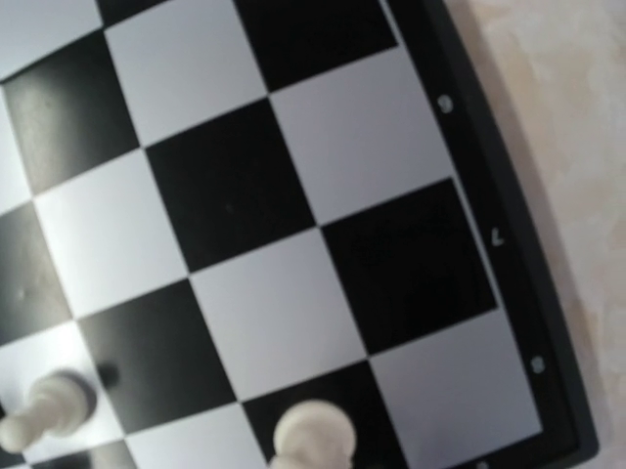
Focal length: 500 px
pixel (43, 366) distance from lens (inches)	4.5
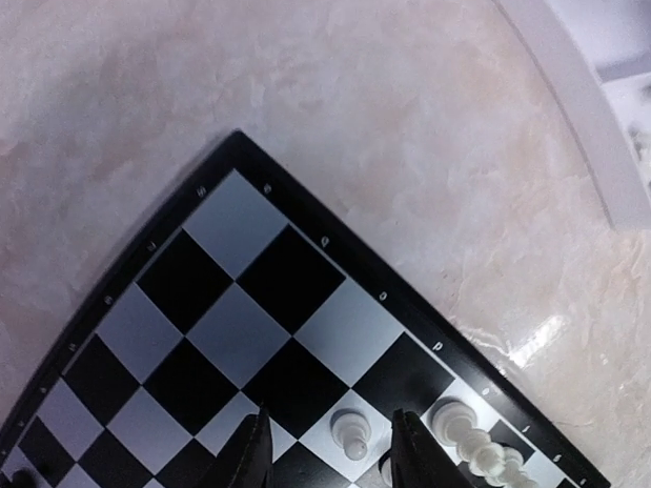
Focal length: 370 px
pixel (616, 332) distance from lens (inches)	6.4
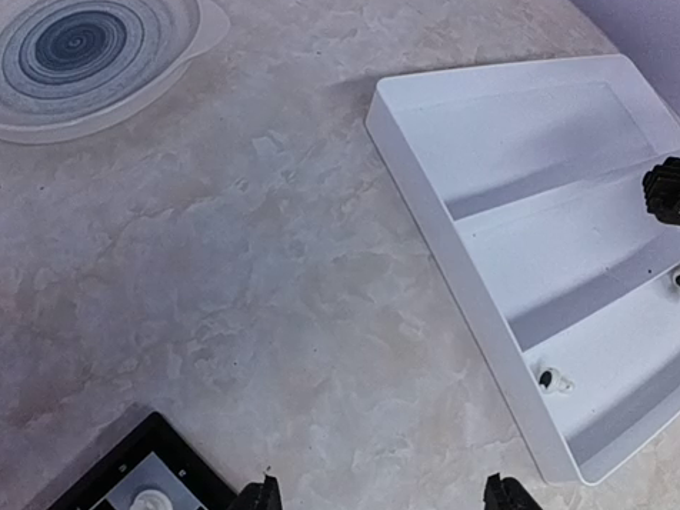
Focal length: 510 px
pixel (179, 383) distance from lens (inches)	9.4
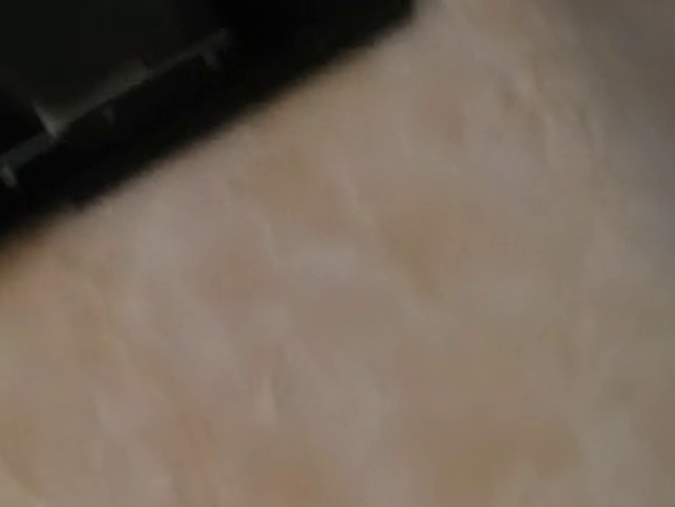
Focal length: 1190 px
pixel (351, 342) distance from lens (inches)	12.1
